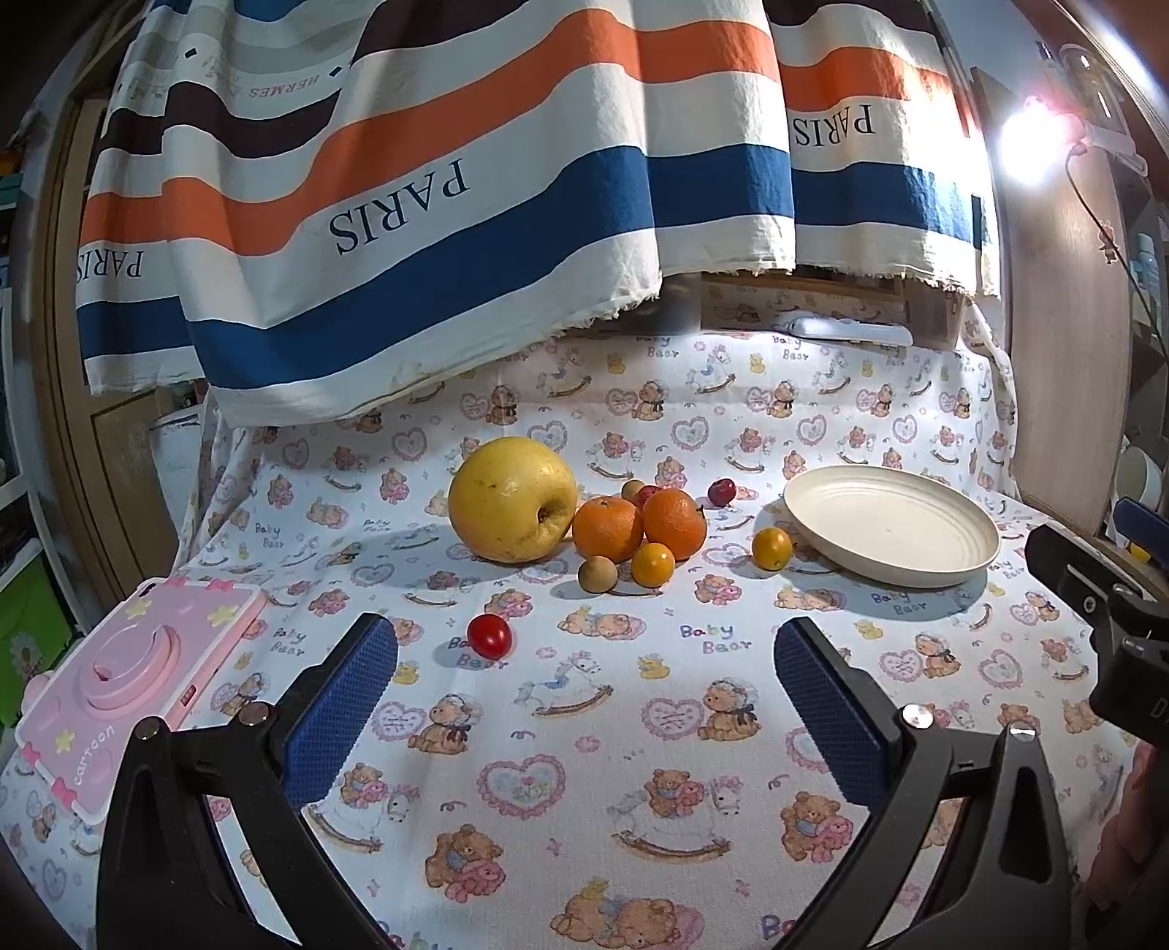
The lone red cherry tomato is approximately 26 mm in width.
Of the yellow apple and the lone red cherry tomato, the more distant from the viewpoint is the yellow apple.
